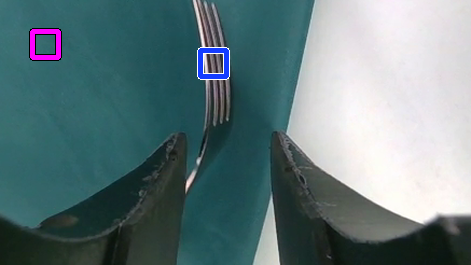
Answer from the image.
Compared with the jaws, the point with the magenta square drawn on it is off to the left.
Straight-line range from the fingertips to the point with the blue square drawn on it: 3 centimeters.
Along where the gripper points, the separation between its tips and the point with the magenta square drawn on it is 5 centimeters.
